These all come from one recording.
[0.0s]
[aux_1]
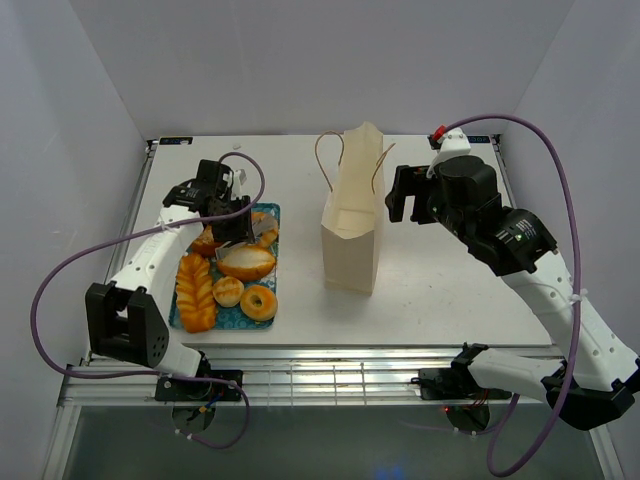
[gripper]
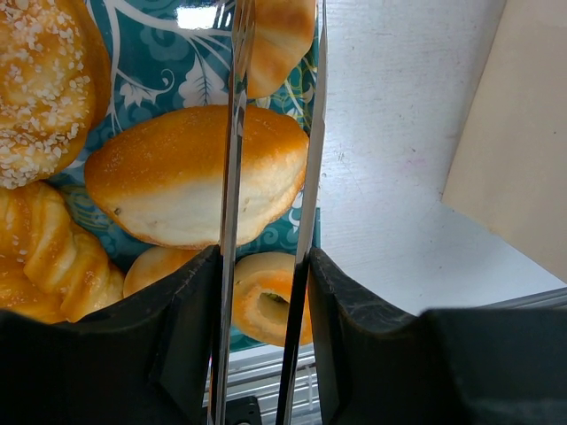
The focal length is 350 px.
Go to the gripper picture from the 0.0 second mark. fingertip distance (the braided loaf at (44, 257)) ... 15.9 cm
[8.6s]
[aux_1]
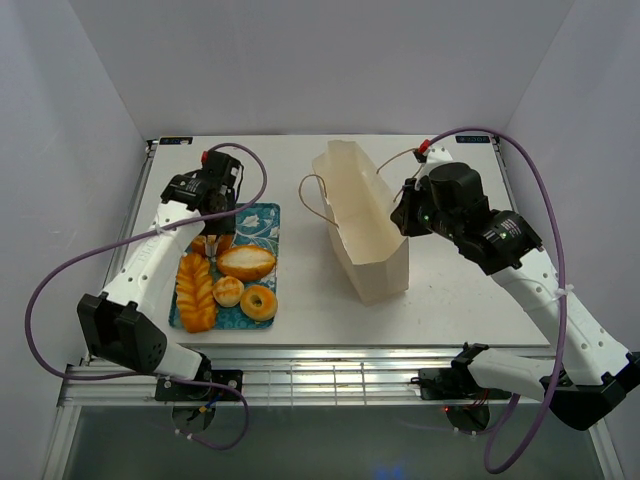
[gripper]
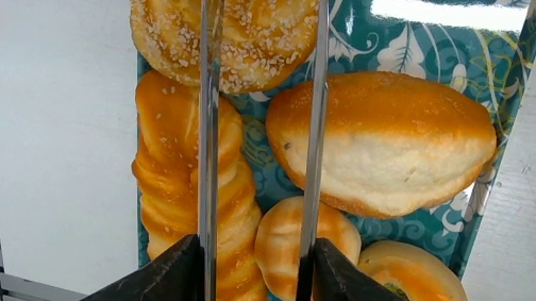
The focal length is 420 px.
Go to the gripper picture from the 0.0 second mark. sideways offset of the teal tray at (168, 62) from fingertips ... left by 6.6 cm
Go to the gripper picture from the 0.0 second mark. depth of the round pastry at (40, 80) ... 14.4 cm
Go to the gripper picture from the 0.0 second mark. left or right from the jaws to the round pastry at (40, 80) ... left
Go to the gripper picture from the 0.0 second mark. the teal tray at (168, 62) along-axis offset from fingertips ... 13.6 cm
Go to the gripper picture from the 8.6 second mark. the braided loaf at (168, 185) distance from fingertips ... 17.9 cm
